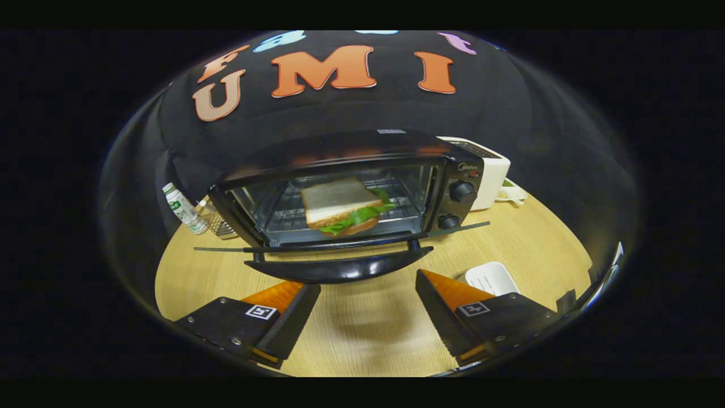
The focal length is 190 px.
1. how far the point at (298, 289) from the point at (477, 301)
Report lengths in metres.
0.120 m
2. Which lies at the greater depth: the point at (298, 289) or the point at (477, 301)?
The point at (298, 289)
3. Can you tell how far the point at (503, 283) is from the camera, in metres?
0.187 m
4. In this image, which is closer: the point at (238, 126) or the point at (500, 199)?
The point at (500, 199)
